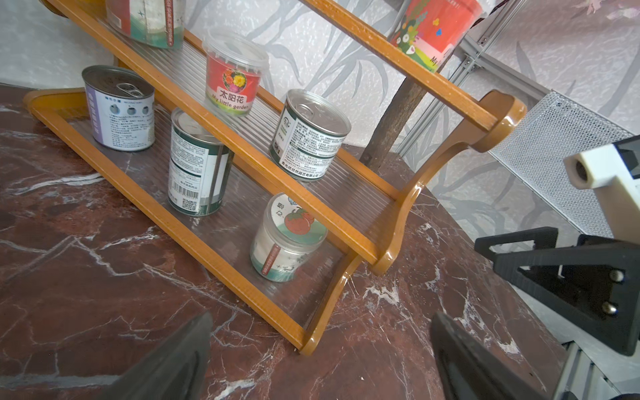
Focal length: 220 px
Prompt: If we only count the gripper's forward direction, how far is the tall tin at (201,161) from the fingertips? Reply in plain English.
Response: Still 18.9 centimetres.

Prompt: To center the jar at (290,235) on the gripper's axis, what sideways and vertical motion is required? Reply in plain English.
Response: The gripper should go 3.3 centimetres left and 6.6 centimetres down.

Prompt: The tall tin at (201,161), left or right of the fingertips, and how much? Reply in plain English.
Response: My estimate is 13.6 centimetres left.

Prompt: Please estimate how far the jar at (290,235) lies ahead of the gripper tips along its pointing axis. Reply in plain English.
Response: Around 15.4 centimetres forward.

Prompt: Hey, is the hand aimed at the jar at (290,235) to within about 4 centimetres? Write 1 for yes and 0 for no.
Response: 0

